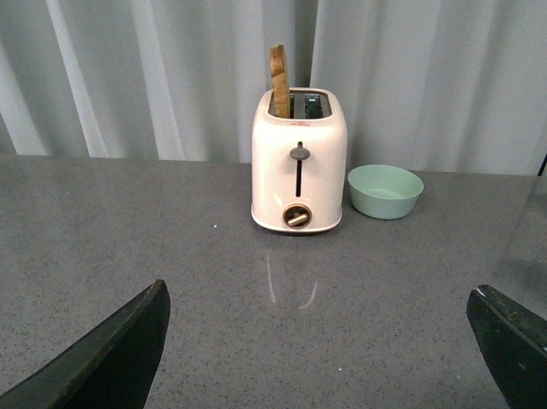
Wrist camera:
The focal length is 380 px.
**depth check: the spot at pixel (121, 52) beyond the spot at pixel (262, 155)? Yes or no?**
yes

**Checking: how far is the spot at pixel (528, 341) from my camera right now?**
It's roughly 7.6 centimeters from the lens.

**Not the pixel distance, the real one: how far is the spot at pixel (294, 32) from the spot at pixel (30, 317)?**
About 56.7 centimeters, straight-line.

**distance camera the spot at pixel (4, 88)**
The camera is 72.9 centimeters from the spot at pixel (4, 88).

